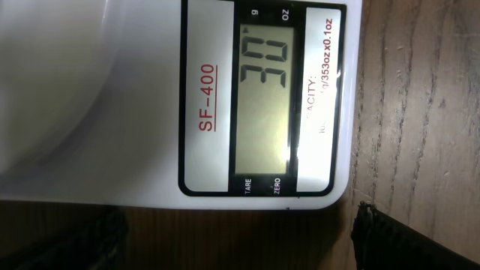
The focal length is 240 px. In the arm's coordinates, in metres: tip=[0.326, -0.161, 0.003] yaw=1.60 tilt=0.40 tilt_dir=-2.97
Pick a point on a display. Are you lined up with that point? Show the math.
Display: at (262, 152)
Spot straight below the gripper: (240, 211)
Gap right in the picture ≈ 0.009 m
Gap up in the picture ≈ 0.028 m
Picture right, in the arm's axes = (cos(yaw), sin(yaw)) = (cos(1.60), sin(1.60)) = (-0.029, 1.000)
Picture up, in the arm's axes = (-sin(yaw), cos(yaw)) = (-1.000, -0.029)
Move = gap right * picture right + gap up * picture up = 0.009 * (-0.029, 1.000) + 0.028 * (-1.000, -0.029) = (-0.028, 0.008) m
New position = tip + move = (0.326, -0.161) + (-0.028, 0.008) = (0.298, -0.153) m
Length of the move = sqrt((-0.028)^2 + 0.008^2) = 0.029 m
Lined up (within 0.02 m)? 0.029 >= 0.02, so no
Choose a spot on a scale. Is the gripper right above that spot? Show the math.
Scale: at (214, 130)
Spot straight below the gripper: (240, 211)
Gap right in the picture ≈ -0.009 m
Gap up in the picture ≈ 0.036 m
Picture right, in the arm's axes = (cos(yaw), sin(yaw)) = (cos(1.60), sin(1.60)) = (-0.029, 1.000)
Picture up, in the arm's axes = (-sin(yaw), cos(yaw)) = (-1.000, -0.029)
Move = gap right * picture right + gap up * picture up = -0.009 * (-0.029, 1.000) + 0.036 * (-1.000, -0.029) = (-0.036, -0.010) m
New position = tip + move = (0.326, -0.161) + (-0.036, -0.010) = (0.290, -0.171) m
Length of the move = sqrt((-0.036)^2 + (-0.010)^2) = 0.037 m
Lined up (within 0.02 m)? 0.037 >= 0.02, so no
